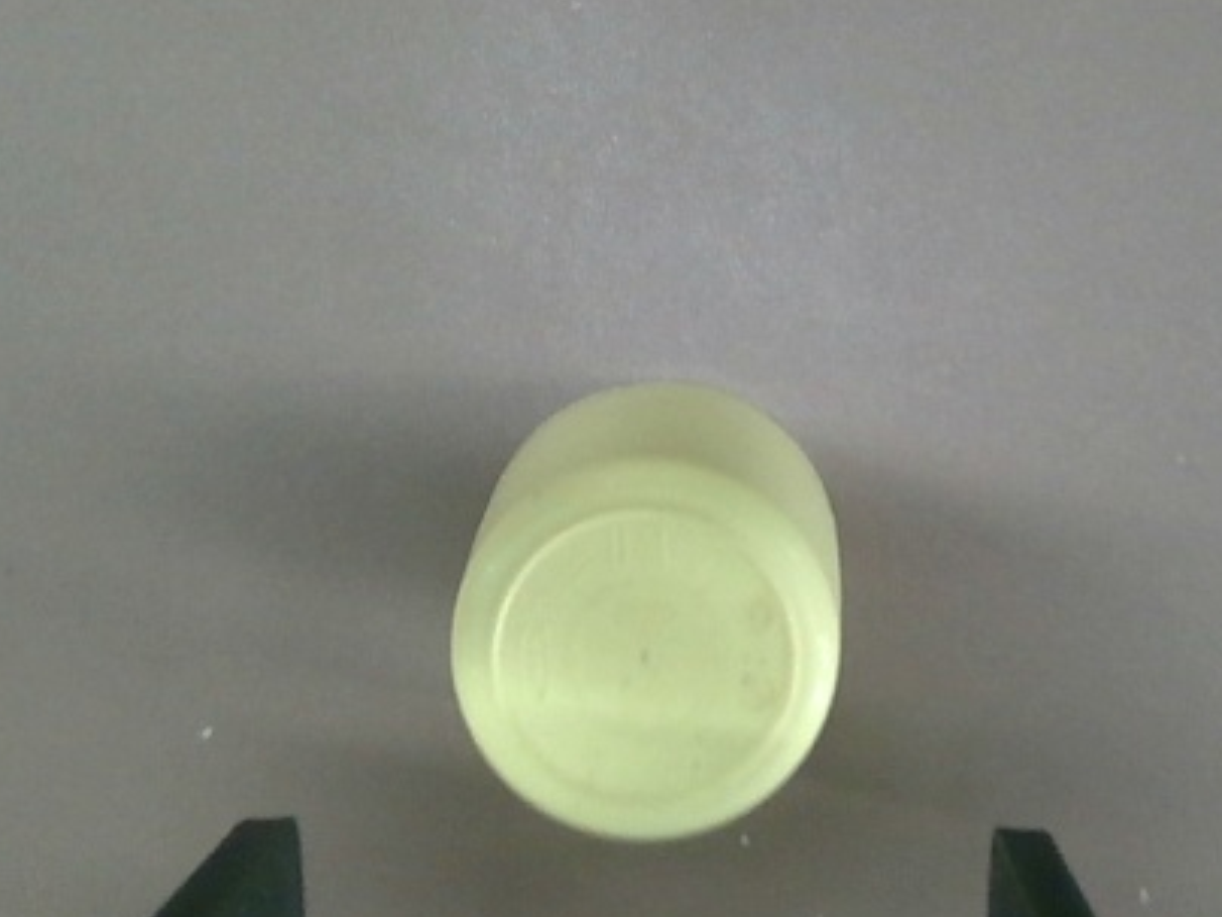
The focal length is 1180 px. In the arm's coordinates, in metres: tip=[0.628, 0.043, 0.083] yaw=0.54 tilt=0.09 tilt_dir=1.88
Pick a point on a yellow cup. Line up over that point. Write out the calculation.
Yellow cup: pixel (654, 643)
Going straight down, the gripper lands at: (658, 837)
Offset right in the image ~ 0.001 m
Offset up in the image ~ 0.030 m
Image right, in the arm's axes = (cos(yaw), sin(yaw)) = (cos(0.54), sin(0.54)) = (0.858, 0.514)
Image up, in the arm's axes = (-sin(yaw), cos(yaw)) = (-0.514, 0.858)
Move = offset right * image right + offset up * image up = 0.001 * (0.858, 0.514) + 0.030 * (-0.514, 0.858) = (-0.015, 0.026) m
Target = tip + move = (0.628, 0.043) + (-0.015, 0.026) = (0.613, 0.069) m
Length of the move = sqrt((-0.015)**2 + 0.026**2) = 0.030 m
Already lined up (within 0.02 m)? 0.030 >= 0.02, so no
